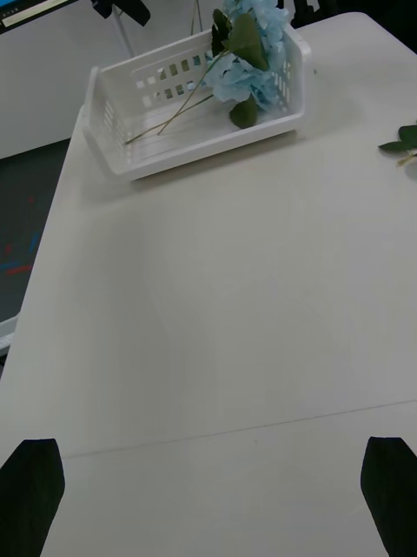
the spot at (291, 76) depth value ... 55.1cm.
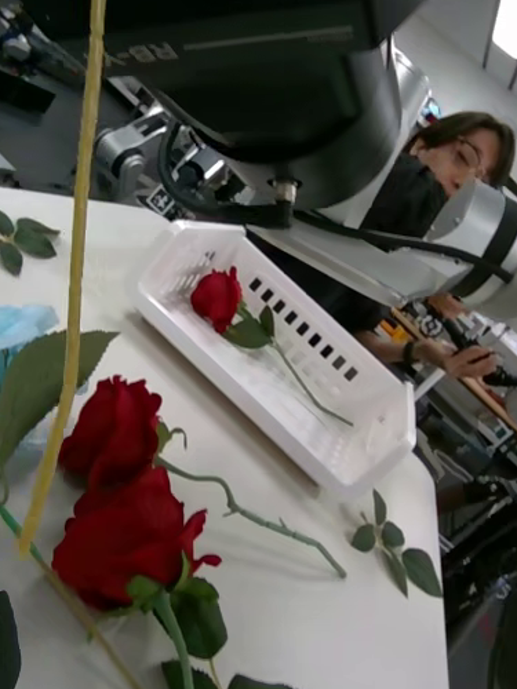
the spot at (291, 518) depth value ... 53.5cm.
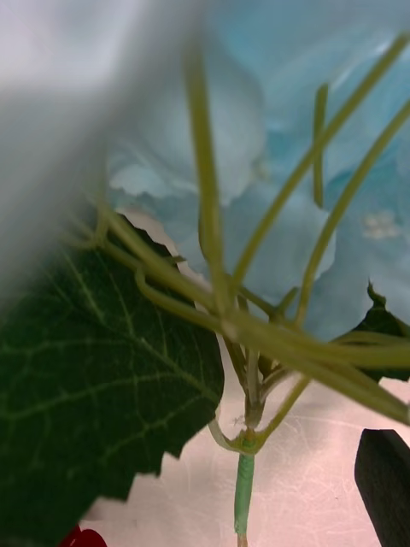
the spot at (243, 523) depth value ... 12.0cm.
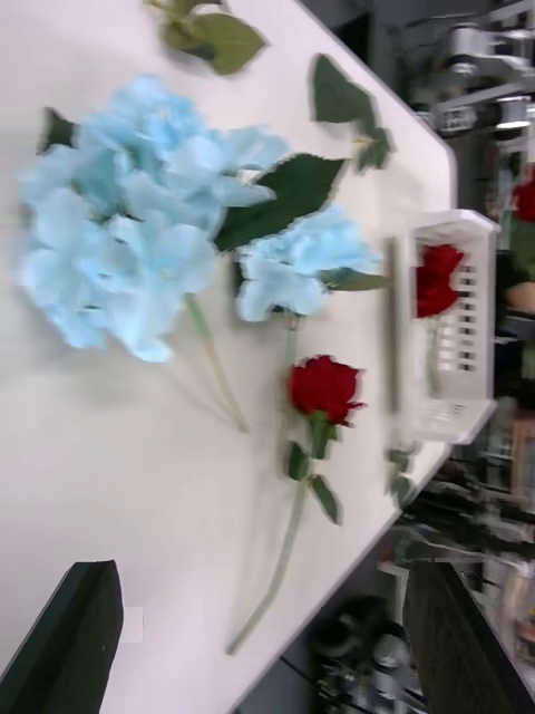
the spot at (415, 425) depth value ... 72.6cm.
